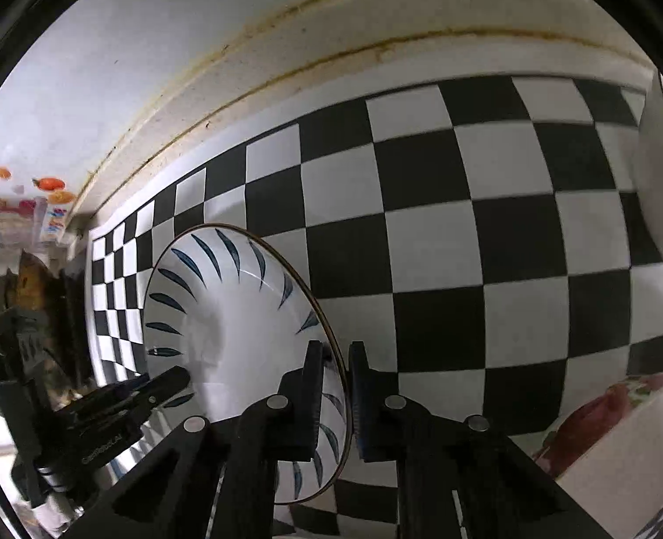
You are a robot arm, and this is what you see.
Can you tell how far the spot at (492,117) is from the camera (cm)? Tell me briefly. 12.5 cm or so.
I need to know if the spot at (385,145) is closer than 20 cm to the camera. yes
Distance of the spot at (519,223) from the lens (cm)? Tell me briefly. The depth is 11.9 cm.
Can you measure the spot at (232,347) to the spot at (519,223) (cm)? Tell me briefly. Best guess: 20.5 cm.
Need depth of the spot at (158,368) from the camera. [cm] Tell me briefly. Depth: 19.8 cm.
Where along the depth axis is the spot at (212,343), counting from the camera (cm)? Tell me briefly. It's about 19.6 cm away.
